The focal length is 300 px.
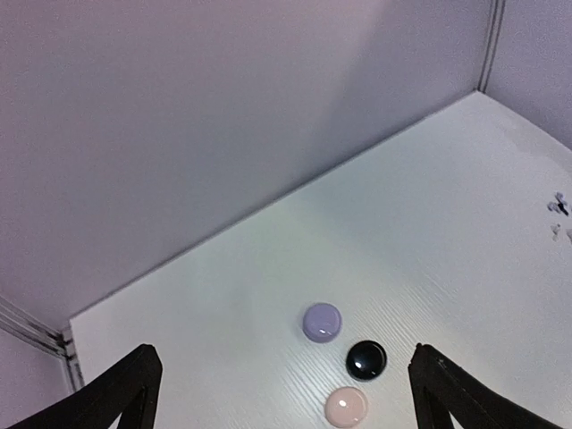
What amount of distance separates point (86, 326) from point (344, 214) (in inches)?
17.76

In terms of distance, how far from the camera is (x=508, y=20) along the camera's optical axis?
0.55 meters

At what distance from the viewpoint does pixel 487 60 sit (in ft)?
2.18

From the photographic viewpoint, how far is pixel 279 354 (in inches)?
13.70

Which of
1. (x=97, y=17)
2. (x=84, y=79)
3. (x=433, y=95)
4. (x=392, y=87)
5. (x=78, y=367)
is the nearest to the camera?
(x=97, y=17)

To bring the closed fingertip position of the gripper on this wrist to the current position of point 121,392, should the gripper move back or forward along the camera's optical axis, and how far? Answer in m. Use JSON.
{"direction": "back", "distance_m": 0.025}

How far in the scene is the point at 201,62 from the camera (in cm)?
29.9

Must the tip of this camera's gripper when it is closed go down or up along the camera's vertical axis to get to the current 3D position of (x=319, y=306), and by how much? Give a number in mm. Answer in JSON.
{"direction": "down", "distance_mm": 67}

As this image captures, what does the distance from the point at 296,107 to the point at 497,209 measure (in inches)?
15.33

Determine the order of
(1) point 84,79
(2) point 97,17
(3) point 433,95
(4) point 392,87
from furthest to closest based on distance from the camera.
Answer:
(3) point 433,95, (4) point 392,87, (1) point 84,79, (2) point 97,17

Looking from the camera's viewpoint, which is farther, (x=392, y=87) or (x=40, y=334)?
(x=392, y=87)

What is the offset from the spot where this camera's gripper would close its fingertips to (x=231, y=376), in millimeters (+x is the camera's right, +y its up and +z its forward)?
(-65, -153, 241)

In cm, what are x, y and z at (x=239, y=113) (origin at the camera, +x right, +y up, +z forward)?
(-5.6, 12.3, 37.2)

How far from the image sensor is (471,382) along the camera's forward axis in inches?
2.54

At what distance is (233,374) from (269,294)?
118 mm

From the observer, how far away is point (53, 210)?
290 millimetres

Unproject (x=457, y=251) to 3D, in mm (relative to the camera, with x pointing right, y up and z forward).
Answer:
(264, -63, 409)

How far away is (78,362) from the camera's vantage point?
35.6cm

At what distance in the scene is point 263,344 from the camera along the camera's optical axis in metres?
0.36

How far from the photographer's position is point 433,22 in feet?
1.52

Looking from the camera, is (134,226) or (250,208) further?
(250,208)

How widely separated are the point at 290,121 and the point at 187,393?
0.40m

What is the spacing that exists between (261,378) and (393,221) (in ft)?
0.99

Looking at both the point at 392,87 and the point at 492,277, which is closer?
the point at 492,277

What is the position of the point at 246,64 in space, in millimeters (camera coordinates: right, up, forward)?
(-45, 173, 332)

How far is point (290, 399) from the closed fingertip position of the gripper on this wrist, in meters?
0.28

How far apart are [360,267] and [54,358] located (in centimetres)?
52.2
